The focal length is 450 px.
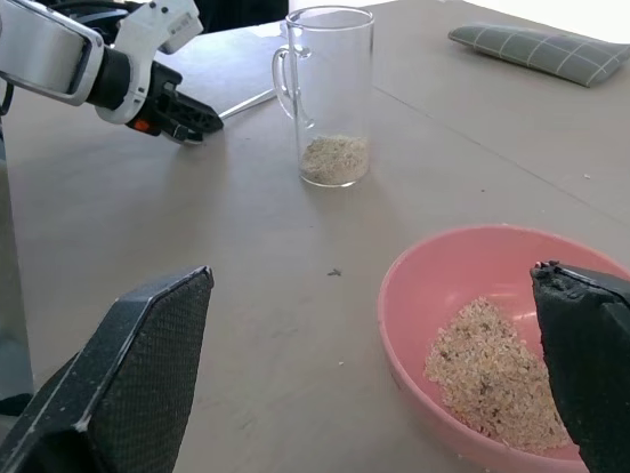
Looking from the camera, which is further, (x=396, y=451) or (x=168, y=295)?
(x=396, y=451)

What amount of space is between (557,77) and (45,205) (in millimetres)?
591

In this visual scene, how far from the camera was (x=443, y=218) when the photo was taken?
1.144 feet

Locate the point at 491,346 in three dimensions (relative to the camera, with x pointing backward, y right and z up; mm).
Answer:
(-241, 97, -60)

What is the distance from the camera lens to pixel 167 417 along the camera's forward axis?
7.3 centimetres

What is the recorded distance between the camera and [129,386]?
0.063 m

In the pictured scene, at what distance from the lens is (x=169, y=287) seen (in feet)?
0.267

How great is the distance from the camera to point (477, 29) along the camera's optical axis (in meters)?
0.625

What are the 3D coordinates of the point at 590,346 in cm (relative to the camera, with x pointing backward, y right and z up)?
(-7.4, 4.7, -1.9)

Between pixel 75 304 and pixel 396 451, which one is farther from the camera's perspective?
pixel 75 304

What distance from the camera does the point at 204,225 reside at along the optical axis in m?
0.360

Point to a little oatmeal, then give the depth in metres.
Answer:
(334, 155), 0.382 metres

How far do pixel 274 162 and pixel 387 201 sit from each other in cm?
12.2

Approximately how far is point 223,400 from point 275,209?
0.571ft

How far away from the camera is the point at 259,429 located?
224 millimetres

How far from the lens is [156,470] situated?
0.069m

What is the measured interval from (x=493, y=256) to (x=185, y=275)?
21.3 centimetres

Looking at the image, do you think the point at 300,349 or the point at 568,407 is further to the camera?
the point at 300,349
